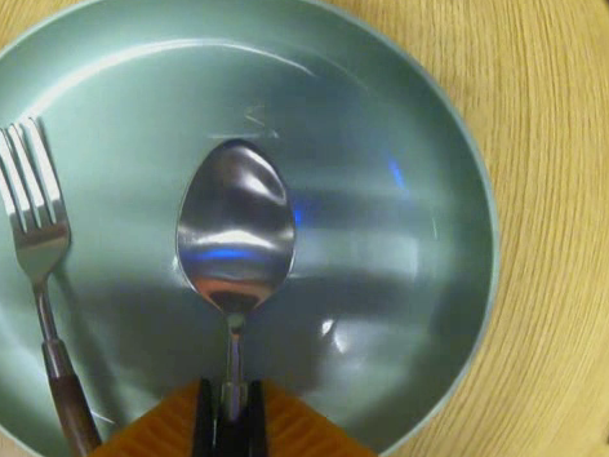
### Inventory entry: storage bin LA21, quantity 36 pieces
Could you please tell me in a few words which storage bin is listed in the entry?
Storage bin LA21

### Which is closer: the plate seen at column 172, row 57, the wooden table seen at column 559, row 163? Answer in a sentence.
The plate is the nearer one.

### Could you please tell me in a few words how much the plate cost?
I can't tell its price.

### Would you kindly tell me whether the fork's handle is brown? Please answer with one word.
Yes

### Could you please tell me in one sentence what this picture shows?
A gripper with orange fingers is at a metal spoon's handle over a green-blue plate, with a fork to the left and a light wooden surface underneath.

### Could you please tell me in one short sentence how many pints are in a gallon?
There are 8 pints in a gallon.

